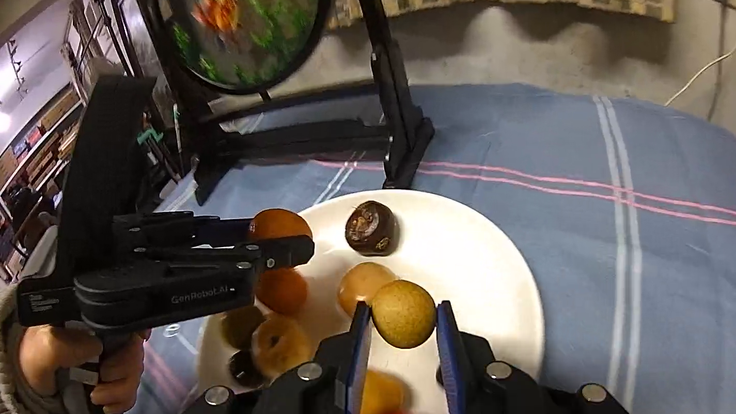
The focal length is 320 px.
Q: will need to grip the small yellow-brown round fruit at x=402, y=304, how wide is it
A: Roughly 2.4 centimeters.
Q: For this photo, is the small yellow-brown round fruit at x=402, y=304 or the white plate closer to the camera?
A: The small yellow-brown round fruit.
